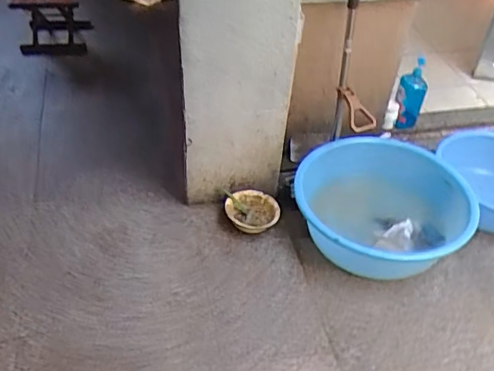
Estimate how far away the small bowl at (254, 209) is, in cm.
163.8
